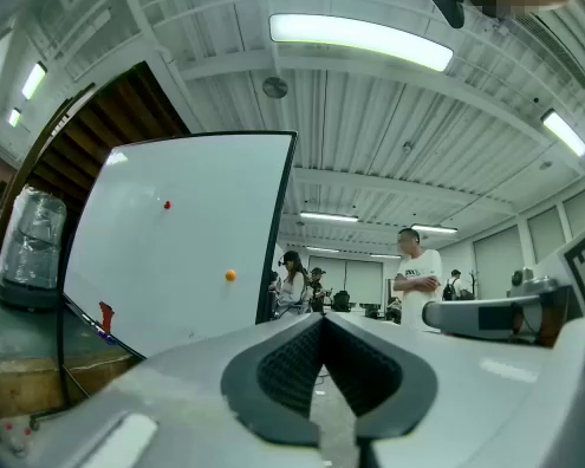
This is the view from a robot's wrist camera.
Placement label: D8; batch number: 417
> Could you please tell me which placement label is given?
D8
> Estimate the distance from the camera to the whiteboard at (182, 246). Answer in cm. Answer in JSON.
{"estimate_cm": 53}
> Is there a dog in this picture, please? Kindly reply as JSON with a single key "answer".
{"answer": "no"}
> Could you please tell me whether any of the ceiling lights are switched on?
Yes, they are lit.
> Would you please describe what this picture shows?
A wide-angle view past dark gripper fingers shows a large room with a whiteboard on the left, several people in the background, and a white ribbed ceiling with bright lights.
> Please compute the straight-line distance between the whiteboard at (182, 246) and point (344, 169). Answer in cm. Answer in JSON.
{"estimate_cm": 253}
